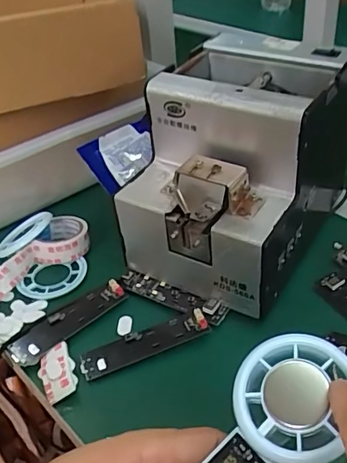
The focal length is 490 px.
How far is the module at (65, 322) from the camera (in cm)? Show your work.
Edges: (13, 360), (119, 283)
Physical span ≈ 9.9 cm
Span in pixels = √((119 - 13)² + (360 - 283)²) = 131 px
Distance from the camera = focal length · physical span / span in pixels = 490 · 9.9 / 131 = 37.0 cm
